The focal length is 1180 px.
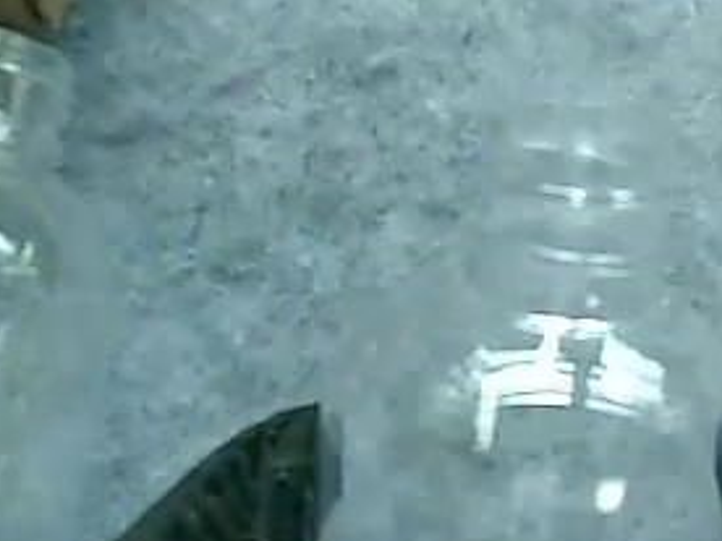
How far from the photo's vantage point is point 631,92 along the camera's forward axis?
0.180 metres

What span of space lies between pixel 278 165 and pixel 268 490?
6.8 centimetres

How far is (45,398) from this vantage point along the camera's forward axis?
0.532ft

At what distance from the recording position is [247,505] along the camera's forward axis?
111mm

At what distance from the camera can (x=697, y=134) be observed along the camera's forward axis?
179 mm

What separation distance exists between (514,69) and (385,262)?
0.037 m

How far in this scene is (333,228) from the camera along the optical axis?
0.559 feet

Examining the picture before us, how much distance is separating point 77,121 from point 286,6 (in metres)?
0.034

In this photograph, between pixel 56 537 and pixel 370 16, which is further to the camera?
pixel 370 16

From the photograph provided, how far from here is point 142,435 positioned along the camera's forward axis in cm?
16.2

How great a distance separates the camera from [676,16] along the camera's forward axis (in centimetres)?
18.4

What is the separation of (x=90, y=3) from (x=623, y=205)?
0.082 meters

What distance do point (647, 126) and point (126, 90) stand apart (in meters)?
0.077

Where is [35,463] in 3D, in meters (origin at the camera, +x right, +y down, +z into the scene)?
(-0.040, 0.024, 0.160)

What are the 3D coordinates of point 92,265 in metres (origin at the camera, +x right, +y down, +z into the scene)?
(-0.035, -0.001, 0.166)

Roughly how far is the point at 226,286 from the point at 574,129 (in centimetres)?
5.6

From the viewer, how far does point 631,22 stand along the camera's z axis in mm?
183

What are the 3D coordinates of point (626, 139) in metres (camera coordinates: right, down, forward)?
(0.041, -0.020, 0.177)

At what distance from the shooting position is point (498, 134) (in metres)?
0.176
